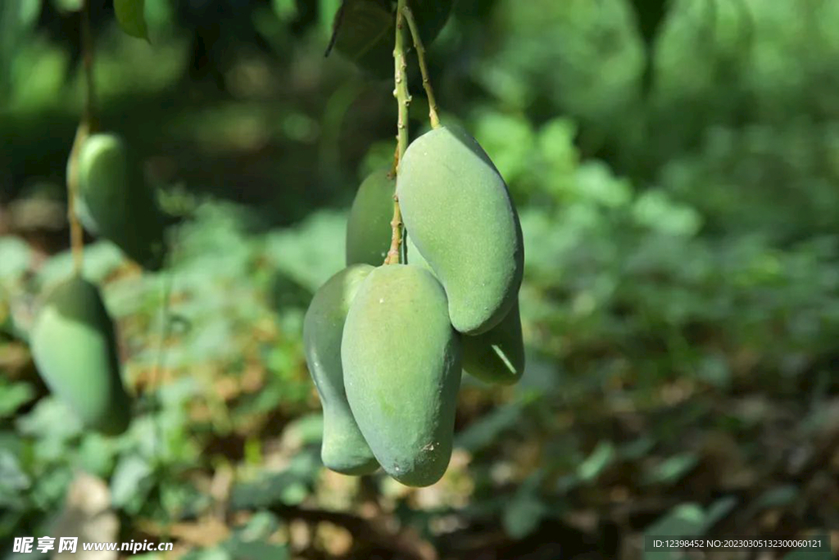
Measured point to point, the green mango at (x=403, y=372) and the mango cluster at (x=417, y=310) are 0.032 m apart.
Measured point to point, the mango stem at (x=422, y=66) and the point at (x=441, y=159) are 0.057 m apart.
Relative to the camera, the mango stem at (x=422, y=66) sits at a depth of 0.815 m.
